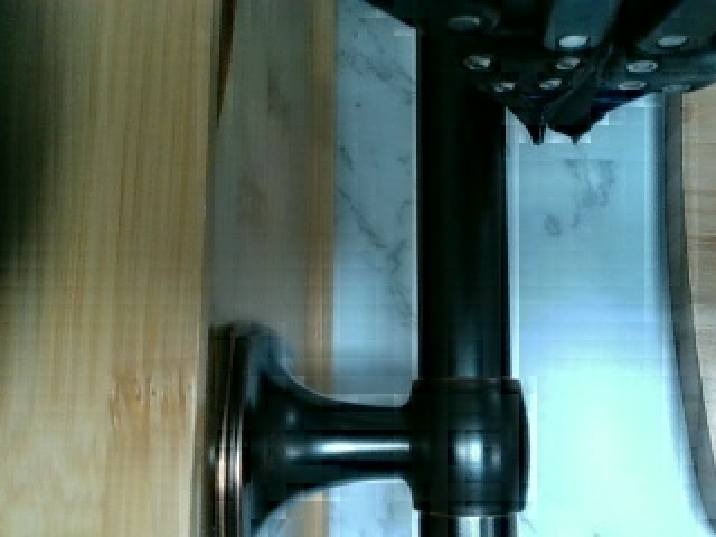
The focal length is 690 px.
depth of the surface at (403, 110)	23.1 centimetres.
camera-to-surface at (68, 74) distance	12.1 centimetres.
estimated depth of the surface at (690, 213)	20.9 centimetres.
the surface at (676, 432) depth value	20.0 centimetres.
